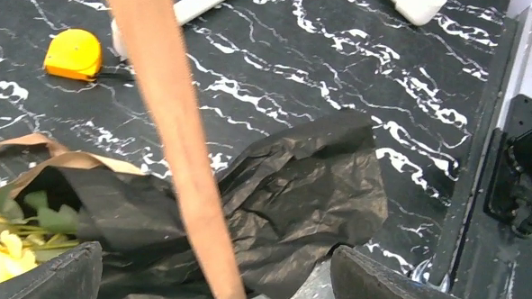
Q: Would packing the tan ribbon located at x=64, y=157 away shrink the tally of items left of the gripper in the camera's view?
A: yes
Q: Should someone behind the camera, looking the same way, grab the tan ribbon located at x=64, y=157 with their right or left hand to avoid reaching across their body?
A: left
